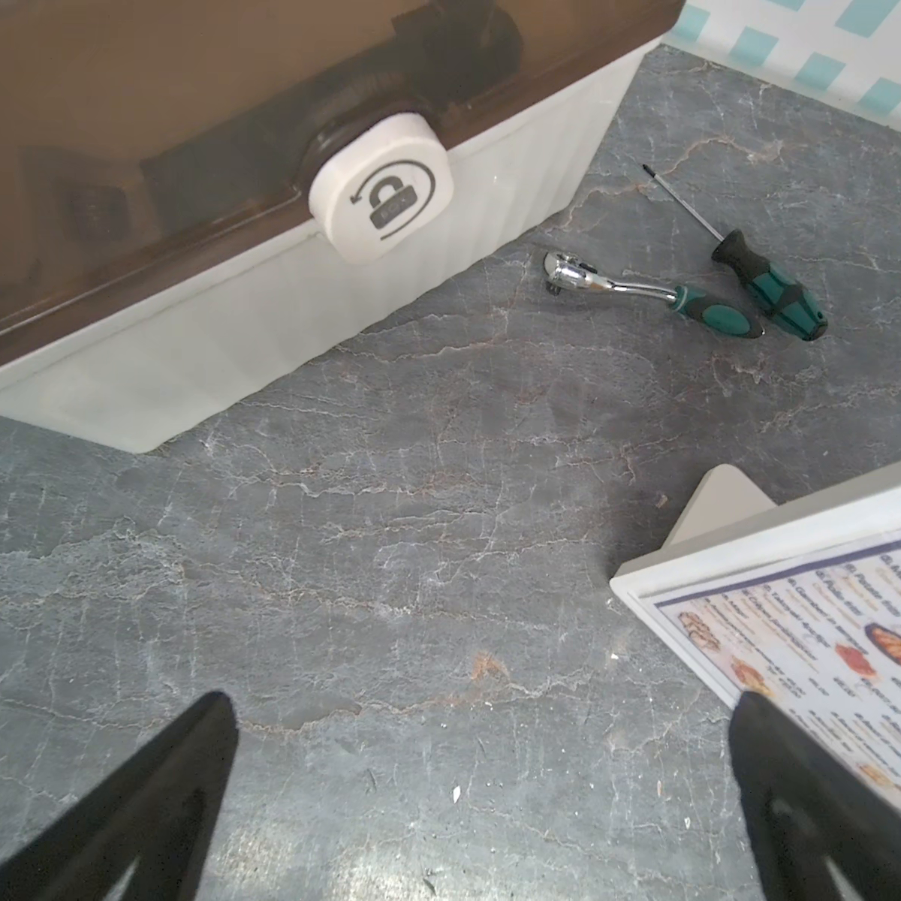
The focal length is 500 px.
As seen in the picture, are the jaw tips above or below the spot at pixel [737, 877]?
Above
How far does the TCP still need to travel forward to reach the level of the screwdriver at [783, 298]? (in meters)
Approximately 0.271 m
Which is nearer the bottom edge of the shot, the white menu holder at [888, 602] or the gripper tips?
The gripper tips
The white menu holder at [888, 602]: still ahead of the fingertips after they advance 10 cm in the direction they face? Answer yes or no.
No
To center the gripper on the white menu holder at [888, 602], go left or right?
Right
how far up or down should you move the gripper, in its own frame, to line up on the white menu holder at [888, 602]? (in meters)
0.034 m down
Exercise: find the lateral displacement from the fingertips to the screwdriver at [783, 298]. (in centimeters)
20.1 cm to the right
